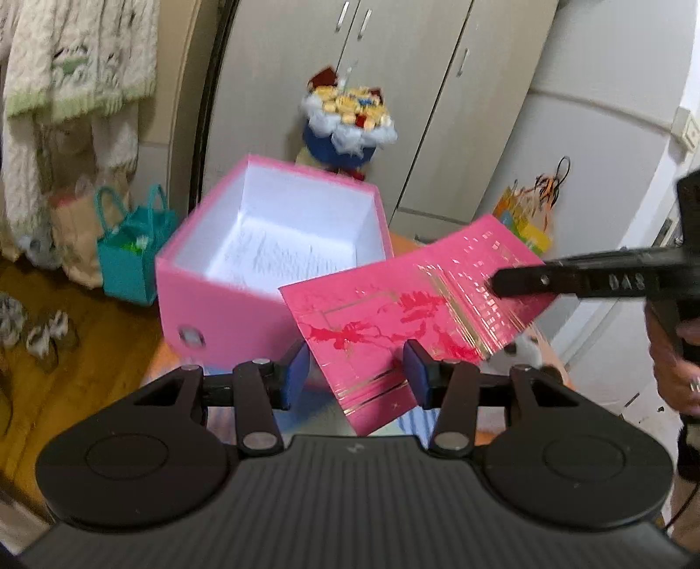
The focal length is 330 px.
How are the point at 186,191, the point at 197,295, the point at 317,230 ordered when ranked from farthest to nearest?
the point at 186,191, the point at 317,230, the point at 197,295

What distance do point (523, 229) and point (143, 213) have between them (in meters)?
1.21

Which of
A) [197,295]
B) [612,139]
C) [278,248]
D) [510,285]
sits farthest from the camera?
[612,139]

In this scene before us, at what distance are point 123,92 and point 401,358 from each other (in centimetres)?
108.4

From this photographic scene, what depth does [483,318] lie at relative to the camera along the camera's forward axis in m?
0.20

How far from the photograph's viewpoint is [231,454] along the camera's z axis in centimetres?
5.5

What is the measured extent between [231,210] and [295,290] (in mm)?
309

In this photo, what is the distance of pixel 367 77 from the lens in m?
0.91

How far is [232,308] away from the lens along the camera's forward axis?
9.41 inches

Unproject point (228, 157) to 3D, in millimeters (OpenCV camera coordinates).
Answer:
(-414, -372, 979)

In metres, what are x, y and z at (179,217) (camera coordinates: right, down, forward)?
(-0.734, -0.222, 1.224)

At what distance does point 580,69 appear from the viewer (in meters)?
0.75

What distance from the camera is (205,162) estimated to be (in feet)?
3.20

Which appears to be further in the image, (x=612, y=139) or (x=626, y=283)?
(x=612, y=139)

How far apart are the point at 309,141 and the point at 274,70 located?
0.30 m

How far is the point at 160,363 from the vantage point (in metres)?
0.27

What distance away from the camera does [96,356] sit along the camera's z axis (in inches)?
33.21

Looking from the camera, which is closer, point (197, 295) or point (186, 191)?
point (197, 295)

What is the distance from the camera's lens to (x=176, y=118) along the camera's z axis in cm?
95.8

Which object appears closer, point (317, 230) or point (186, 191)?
point (317, 230)

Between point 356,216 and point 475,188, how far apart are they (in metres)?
0.90

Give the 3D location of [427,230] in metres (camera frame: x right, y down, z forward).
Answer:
(0.301, -0.163, 1.299)

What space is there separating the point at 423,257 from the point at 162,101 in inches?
45.48
